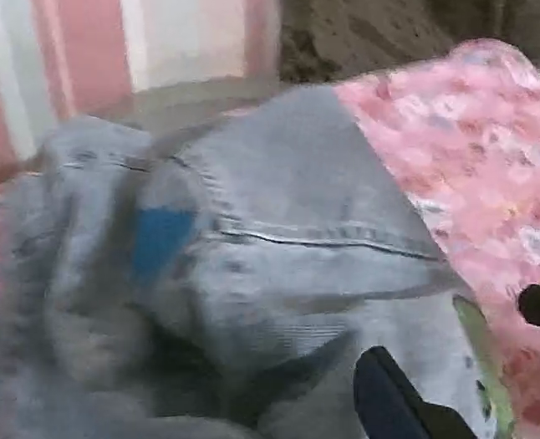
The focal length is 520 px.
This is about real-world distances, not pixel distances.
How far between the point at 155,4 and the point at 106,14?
0.298 feet

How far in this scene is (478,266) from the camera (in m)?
0.361

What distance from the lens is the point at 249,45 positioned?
0.996 metres

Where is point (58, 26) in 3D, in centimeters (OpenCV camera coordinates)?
(-33.4, -32.0, 75.1)

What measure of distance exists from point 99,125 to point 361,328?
20.0cm

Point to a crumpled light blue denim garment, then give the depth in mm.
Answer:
[230, 318], 178 mm

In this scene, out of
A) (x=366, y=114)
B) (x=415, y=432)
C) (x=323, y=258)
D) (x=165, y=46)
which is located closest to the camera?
(x=415, y=432)

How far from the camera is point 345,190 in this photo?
0.779 feet

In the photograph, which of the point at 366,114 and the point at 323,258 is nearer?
the point at 323,258

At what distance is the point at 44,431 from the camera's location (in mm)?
210

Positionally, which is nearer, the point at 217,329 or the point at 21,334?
the point at 217,329

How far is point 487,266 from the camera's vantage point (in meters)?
0.361

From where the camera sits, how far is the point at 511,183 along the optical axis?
1.414ft

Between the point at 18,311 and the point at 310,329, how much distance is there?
16.6 centimetres

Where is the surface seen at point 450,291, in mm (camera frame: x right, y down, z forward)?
(79, 30, 212)

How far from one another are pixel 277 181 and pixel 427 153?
0.887 ft

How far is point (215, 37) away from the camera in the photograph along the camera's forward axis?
0.938m

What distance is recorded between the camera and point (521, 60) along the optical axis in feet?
2.025
